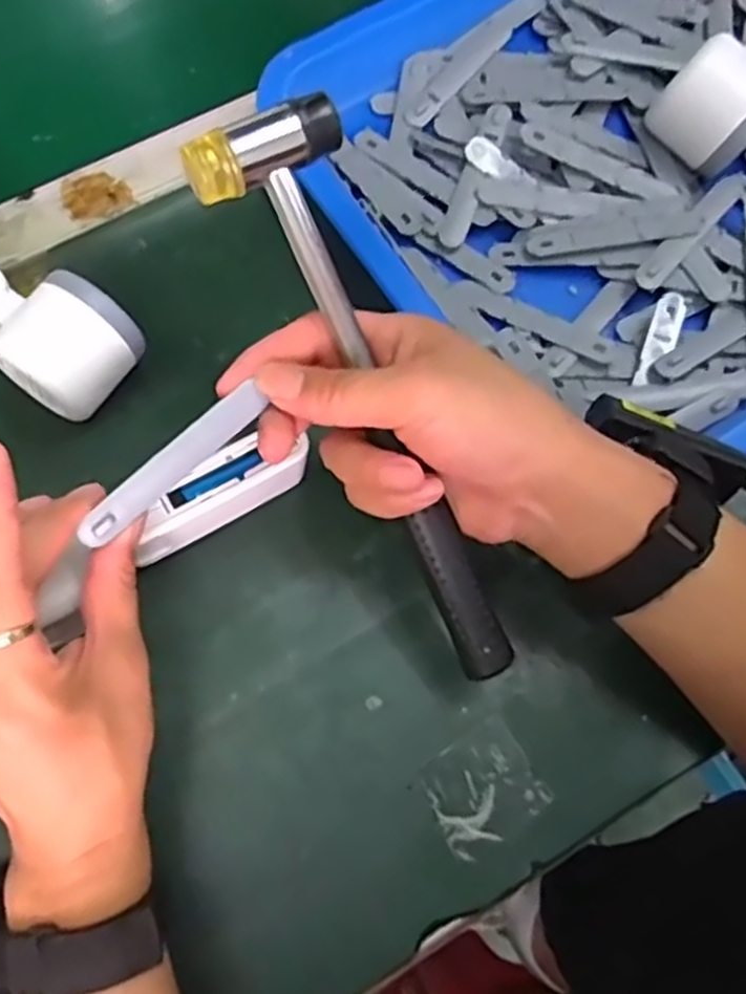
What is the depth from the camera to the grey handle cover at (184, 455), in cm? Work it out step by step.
Opposite edges: (79, 541), (260, 391)
Real size across the line of sight ≈ 9.3 cm
Size in pixels = √((260 − 79)² + (541 − 391)²) = 235 px
Focal length ≈ 790 px
Distance from the camera = focal length × real size ÷ size in pixels = 790 × 9.3 ÷ 235 = 31.3 cm
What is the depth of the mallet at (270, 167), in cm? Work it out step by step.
Opposite edges: (281, 103), (476, 681)
Real size across the line of sight ≈ 24.8 cm
Size in pixels = √((476 − 281)² + (681 − 103)²) = 610 px
Distance from the camera = focal length × real size ÷ size in pixels = 790 × 24.8 ÷ 610 = 32.1 cm
